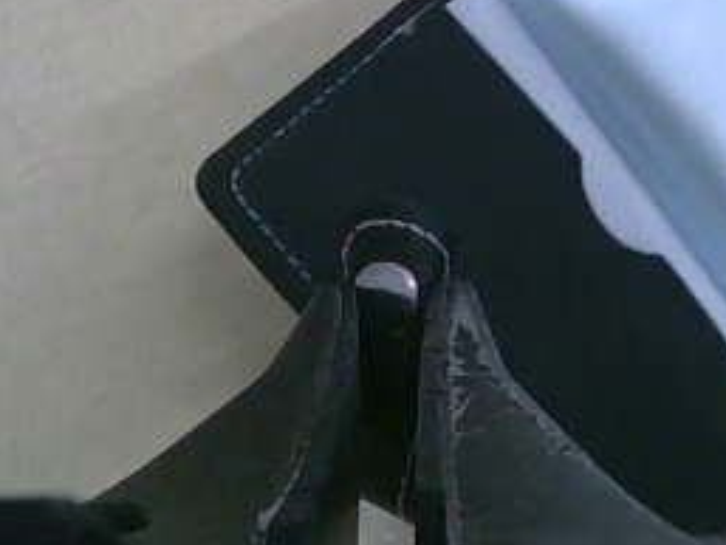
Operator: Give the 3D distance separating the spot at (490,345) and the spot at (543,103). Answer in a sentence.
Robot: A string stretched from the spot at (490,345) to the spot at (543,103) would measure 67 mm.
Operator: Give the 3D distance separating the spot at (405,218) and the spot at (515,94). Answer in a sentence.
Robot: A string stretched from the spot at (405,218) to the spot at (515,94) would measure 29 mm.
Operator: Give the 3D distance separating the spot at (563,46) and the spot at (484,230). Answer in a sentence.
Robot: A string stretched from the spot at (563,46) to the spot at (484,230) would measure 35 mm.
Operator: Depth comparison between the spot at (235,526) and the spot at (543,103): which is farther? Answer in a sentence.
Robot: Of the spot at (235,526) and the spot at (543,103), the one with the larger depth is the spot at (543,103).
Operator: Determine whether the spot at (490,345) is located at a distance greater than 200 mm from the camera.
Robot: no
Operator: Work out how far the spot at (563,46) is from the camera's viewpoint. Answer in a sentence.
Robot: The depth of the spot at (563,46) is 177 mm.
